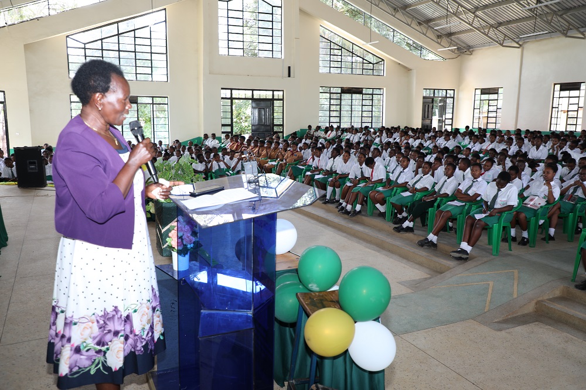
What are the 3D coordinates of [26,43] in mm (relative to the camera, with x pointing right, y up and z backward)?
(-7910, 4507, -13547)

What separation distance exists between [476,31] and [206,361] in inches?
734

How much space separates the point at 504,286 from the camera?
3947 millimetres

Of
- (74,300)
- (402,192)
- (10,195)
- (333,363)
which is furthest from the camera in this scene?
(10,195)

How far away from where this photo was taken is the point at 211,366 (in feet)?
5.91

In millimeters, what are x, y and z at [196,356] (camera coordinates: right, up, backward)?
(-426, -710, -2010)

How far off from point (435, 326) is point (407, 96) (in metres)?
17.9

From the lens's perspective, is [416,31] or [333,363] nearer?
[333,363]

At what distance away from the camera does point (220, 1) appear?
16500 millimetres

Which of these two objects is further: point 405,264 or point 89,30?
point 89,30

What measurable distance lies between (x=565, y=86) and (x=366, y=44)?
7.11 m

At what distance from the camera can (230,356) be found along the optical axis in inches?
72.0

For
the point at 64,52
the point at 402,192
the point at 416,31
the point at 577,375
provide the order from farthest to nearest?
1. the point at 416,31
2. the point at 64,52
3. the point at 402,192
4. the point at 577,375

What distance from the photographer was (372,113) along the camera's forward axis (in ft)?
65.2

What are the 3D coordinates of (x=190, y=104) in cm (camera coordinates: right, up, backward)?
(-382, 339, -1709)

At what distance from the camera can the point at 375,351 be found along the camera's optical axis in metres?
1.94

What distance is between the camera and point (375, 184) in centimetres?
700

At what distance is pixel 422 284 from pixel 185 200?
3.07m

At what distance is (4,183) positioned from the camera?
10055mm

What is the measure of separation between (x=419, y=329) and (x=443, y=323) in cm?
24

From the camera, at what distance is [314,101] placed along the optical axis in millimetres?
18531

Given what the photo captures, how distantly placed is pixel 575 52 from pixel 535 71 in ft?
5.25

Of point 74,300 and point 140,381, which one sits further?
point 140,381
